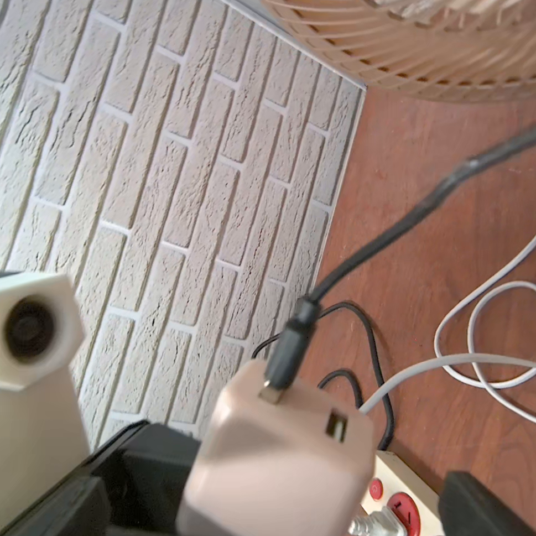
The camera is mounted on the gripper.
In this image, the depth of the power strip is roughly 12 inches.
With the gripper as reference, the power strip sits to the right.
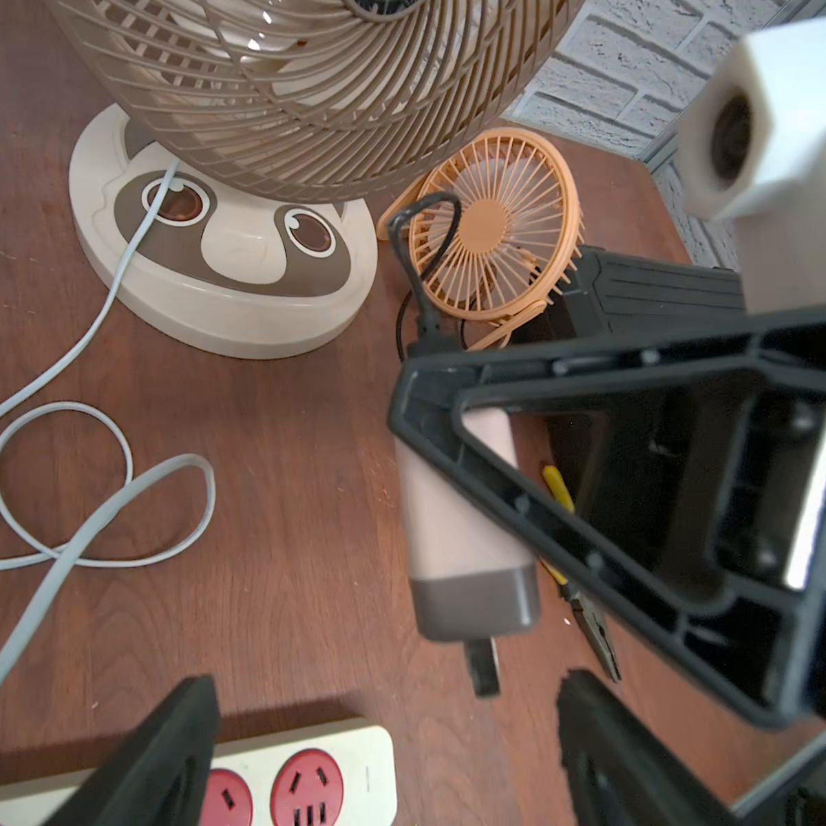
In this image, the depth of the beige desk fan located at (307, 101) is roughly 8 inches.
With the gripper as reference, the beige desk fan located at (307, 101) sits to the left.
